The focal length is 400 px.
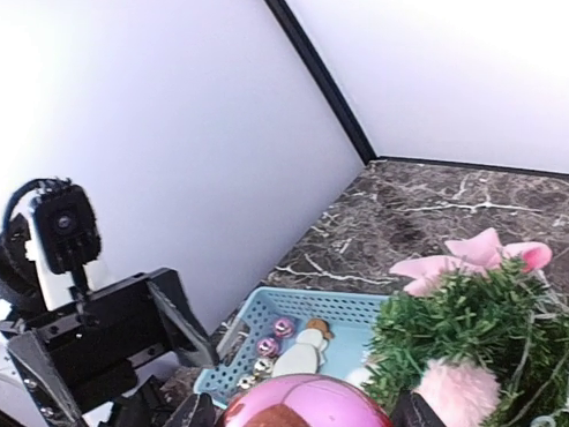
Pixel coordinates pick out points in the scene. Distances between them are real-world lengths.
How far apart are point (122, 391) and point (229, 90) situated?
0.649 m

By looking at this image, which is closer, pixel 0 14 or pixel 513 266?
pixel 513 266

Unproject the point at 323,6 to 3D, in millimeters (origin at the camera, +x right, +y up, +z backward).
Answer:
(75, 415, -716)

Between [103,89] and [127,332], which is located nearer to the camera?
[127,332]

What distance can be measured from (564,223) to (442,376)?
17.95 inches

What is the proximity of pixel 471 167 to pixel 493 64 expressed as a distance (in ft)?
0.733

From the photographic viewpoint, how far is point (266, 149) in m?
0.834

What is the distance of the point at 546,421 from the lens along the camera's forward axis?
6.59 inches

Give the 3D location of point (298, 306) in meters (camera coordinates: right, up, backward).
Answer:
(0.022, -0.148, -0.621)

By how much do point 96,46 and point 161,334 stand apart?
0.573 m

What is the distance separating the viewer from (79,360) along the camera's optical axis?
0.728 feet

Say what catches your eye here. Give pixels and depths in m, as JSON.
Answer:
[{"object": "tree", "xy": [487, 339], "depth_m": 0.182}]

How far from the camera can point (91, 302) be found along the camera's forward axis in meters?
0.224

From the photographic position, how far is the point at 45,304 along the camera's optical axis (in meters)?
0.264

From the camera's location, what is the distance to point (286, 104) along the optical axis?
33.26 inches

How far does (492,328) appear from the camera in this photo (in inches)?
7.07

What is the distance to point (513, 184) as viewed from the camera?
23.79 inches

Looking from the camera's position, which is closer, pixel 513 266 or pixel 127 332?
pixel 513 266
